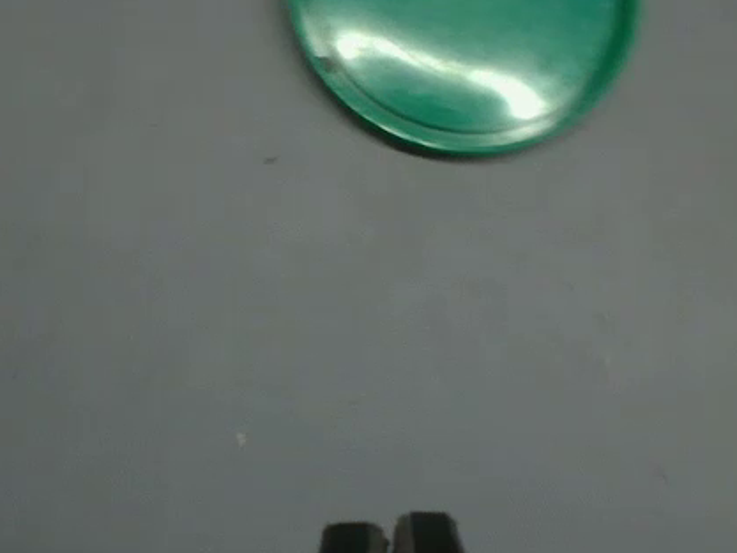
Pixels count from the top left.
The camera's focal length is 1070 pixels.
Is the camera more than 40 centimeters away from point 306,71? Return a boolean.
False

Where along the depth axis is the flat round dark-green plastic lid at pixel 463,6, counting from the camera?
Around 27.1 centimeters.

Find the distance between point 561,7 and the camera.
Around 27.4 centimeters.

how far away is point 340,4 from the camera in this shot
Around 26.7 centimeters.

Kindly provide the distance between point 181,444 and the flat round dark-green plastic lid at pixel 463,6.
Around 12.8 centimeters.

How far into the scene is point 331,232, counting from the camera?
Around 26.2 centimeters.

